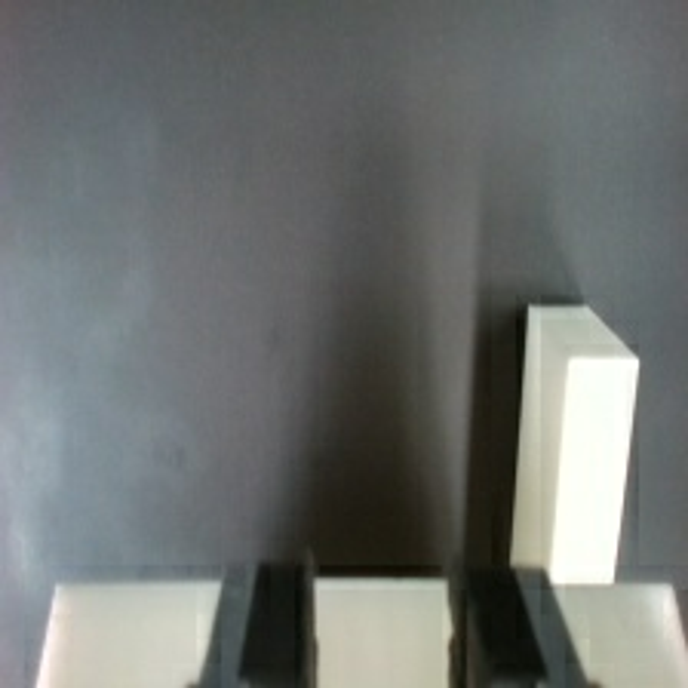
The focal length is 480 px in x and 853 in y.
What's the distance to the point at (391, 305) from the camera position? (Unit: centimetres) 16.4 centimetres or so.
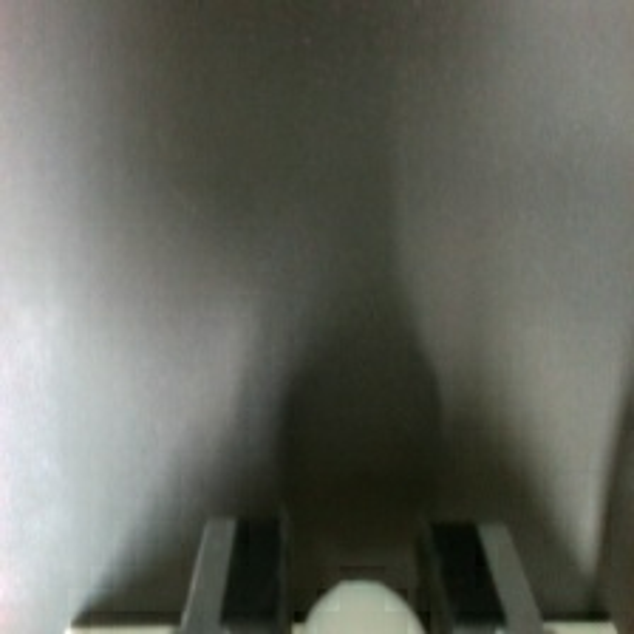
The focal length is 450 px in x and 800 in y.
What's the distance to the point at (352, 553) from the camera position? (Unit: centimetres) 9.5 centimetres or so.
